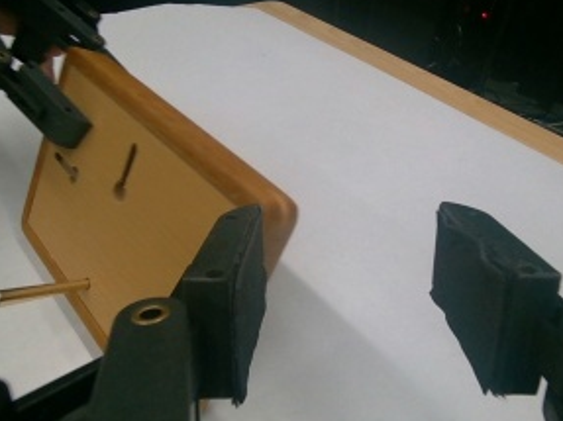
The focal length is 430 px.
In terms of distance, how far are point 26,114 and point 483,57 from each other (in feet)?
6.003

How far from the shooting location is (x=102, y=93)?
0.704ft

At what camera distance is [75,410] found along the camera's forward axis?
65 millimetres

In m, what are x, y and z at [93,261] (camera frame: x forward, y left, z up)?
(0.226, 0.096, -0.026)

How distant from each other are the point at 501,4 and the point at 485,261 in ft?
6.057

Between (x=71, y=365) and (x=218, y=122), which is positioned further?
(x=218, y=122)

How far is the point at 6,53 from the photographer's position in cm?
21.4

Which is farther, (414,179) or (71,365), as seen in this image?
(414,179)

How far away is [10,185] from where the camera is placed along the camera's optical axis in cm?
31.2

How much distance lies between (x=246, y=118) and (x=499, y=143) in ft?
0.804

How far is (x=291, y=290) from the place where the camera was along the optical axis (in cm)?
26.0

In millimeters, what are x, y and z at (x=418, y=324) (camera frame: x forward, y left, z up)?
(249, -82, -68)

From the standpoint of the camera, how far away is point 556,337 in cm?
6.5

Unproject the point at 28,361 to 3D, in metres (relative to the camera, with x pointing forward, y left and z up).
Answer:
(0.222, 0.125, -0.075)

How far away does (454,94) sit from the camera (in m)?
0.471

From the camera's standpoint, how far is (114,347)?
63mm

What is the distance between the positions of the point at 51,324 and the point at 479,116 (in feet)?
1.383

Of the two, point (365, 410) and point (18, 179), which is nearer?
point (365, 410)

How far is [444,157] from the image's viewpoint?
37.3cm

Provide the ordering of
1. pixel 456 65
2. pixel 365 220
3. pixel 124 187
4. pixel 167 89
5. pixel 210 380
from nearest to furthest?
pixel 210 380 → pixel 124 187 → pixel 365 220 → pixel 167 89 → pixel 456 65

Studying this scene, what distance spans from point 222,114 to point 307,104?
0.085 metres

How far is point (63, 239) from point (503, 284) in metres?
0.236

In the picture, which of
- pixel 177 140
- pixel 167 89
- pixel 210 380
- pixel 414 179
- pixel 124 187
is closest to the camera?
pixel 210 380
